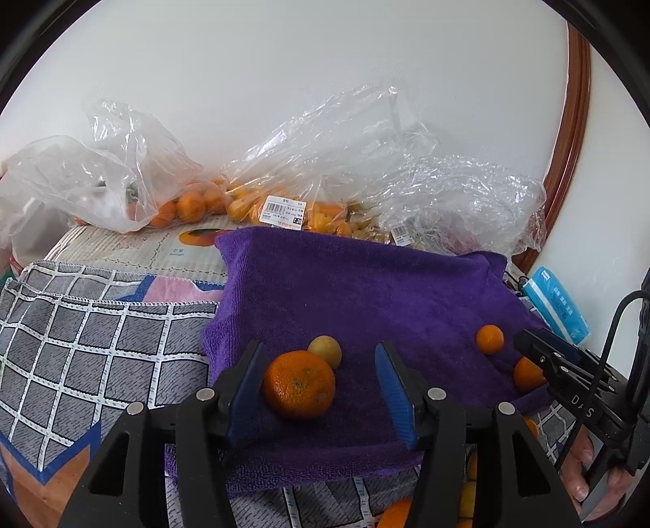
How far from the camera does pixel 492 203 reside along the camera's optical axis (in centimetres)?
26.4

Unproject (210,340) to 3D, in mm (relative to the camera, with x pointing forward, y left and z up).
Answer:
(137, 66, -35)

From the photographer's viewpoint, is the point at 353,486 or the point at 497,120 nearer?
the point at 353,486

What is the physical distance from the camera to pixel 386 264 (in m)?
0.275

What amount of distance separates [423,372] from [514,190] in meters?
0.226

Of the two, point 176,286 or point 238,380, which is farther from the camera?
point 176,286

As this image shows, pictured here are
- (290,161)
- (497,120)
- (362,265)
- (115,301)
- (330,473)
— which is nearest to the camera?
(330,473)

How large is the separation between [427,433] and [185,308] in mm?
185

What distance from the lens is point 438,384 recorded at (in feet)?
0.577

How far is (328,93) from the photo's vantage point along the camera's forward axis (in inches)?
11.58

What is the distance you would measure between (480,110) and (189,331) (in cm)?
56.0

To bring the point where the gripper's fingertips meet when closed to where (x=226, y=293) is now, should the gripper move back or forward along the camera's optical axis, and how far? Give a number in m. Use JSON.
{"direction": "forward", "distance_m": 0.039}

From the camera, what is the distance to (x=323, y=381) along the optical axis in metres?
0.129

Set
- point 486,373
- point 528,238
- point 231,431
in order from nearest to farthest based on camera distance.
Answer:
point 231,431 < point 486,373 < point 528,238

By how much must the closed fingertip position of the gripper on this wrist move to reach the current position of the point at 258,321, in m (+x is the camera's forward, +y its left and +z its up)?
(0.029, 0.040, 0.009)

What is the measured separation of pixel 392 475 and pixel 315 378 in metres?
0.083

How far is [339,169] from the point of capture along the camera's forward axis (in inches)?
12.19

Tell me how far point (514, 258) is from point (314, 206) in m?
0.609

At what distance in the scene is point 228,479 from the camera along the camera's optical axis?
73 mm

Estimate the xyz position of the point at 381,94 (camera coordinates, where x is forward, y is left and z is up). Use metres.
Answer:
(0.227, -0.071, 0.222)

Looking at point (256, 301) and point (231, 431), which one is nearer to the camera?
point (231, 431)

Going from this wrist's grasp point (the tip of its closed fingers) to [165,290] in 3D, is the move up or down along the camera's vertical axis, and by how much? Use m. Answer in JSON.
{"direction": "up", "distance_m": 0.027}

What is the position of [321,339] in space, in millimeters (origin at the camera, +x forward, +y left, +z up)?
(165, -1, -38)

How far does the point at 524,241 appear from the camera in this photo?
398 millimetres

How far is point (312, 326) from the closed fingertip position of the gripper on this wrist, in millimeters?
64

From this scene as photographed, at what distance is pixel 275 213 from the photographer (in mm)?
298

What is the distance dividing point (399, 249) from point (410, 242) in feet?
0.167
